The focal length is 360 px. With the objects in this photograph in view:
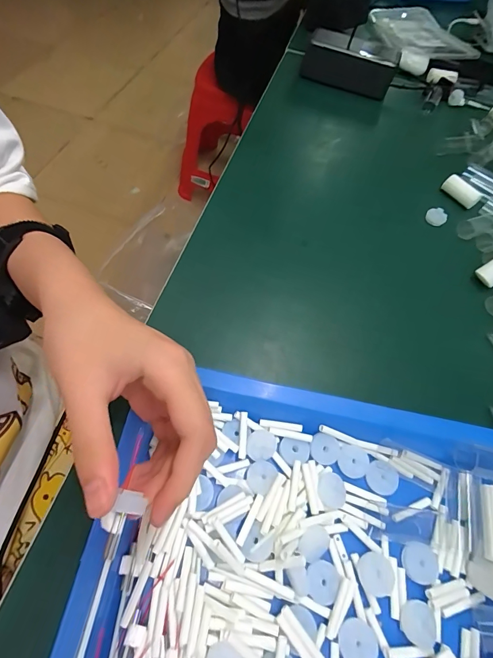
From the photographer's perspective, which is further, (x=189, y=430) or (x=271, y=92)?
(x=271, y=92)

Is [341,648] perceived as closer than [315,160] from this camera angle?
Yes

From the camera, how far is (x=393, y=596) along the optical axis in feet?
0.78

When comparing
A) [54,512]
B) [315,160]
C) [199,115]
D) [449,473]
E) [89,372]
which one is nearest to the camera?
[89,372]

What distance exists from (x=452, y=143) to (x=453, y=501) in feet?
1.45

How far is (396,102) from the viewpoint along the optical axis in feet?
1.74

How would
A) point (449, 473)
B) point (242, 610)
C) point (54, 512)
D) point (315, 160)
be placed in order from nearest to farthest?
point (242, 610) → point (54, 512) → point (449, 473) → point (315, 160)

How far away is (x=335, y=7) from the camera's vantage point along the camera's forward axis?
62.6cm

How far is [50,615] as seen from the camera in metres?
0.22

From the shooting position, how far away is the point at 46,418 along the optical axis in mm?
412

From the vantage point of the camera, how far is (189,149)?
4.146 ft

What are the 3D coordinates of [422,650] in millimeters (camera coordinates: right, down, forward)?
(98, 180, 225)

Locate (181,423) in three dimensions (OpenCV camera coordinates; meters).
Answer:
(-0.032, 0.044, 0.173)

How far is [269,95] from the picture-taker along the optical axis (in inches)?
19.27

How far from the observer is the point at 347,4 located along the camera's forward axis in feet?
2.01

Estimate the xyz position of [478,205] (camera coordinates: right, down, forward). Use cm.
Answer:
(27.5, -15.0, 43.1)

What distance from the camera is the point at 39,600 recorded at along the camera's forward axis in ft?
0.74

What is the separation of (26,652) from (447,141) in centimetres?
63.9

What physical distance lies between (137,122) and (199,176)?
0.81 meters

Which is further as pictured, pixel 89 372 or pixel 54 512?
pixel 54 512

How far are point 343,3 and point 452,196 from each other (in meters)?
0.47

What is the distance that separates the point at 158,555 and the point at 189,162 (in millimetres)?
1320
